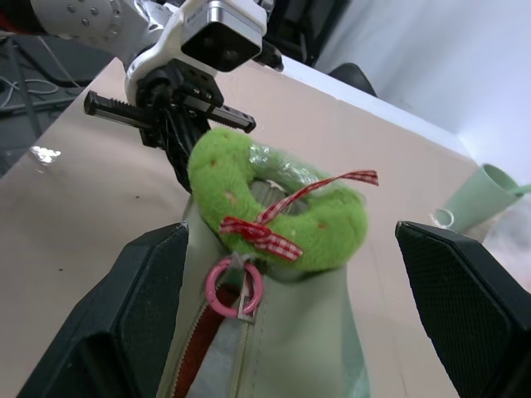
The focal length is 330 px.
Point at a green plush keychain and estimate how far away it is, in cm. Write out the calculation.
Position in the image: (318, 240)
Endpoints: (189, 177), (366, 229)
Apparent size = √((366 − 189)² + (229 − 177)²) = 184 px
True size ≈ 8.7 cm
Distance = focal length × true size / apparent size = 330 × 8.7 / 184 = 15.6 cm
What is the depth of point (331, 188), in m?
0.16
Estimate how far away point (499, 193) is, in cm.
44.8
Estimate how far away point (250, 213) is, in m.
0.15
